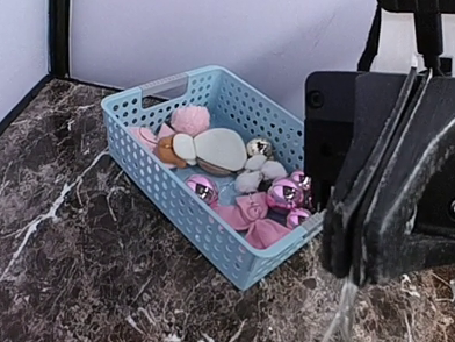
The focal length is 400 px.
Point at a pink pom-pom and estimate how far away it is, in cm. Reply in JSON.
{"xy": [190, 120], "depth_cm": 54.7}
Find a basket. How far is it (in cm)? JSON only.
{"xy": [237, 108], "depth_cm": 59.4}
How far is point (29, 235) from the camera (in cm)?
38.8
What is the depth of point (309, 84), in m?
0.156
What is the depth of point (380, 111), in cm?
11.3
